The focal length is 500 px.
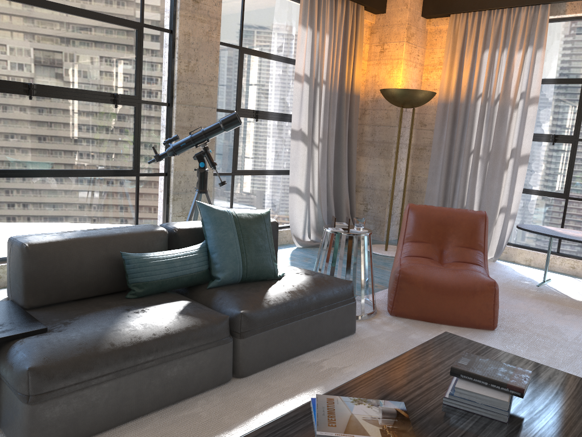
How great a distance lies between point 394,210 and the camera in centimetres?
651

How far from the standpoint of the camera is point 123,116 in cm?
421

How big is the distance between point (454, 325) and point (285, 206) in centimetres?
274

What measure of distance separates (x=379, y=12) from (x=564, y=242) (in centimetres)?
344

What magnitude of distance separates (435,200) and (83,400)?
508 centimetres

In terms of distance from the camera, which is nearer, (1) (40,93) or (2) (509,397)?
(2) (509,397)

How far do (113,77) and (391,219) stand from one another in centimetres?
383

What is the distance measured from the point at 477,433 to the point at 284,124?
4358mm

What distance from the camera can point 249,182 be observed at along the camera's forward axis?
5382mm

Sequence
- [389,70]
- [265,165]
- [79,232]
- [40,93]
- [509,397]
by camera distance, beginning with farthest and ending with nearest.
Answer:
1. [389,70]
2. [265,165]
3. [40,93]
4. [79,232]
5. [509,397]

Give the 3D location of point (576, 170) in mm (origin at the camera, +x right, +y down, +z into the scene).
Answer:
(3061, -509, 5402)

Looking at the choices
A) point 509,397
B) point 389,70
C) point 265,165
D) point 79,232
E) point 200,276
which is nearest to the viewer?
point 509,397

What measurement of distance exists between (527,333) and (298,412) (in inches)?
96.5

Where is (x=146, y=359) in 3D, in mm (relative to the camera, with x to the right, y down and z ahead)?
(-616, 604, 2156)

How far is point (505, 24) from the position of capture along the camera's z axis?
5556 millimetres

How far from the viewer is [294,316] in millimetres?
2827

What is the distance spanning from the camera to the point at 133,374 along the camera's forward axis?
6.96 feet

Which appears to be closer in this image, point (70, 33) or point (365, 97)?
point (70, 33)

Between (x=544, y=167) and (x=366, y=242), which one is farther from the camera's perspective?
(x=544, y=167)

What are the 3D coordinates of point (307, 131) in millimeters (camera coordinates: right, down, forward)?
(185, -961, 5551)

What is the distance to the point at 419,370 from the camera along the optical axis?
2143 mm

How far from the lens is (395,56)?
6.13 m

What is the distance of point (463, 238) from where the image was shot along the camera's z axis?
4.07 metres
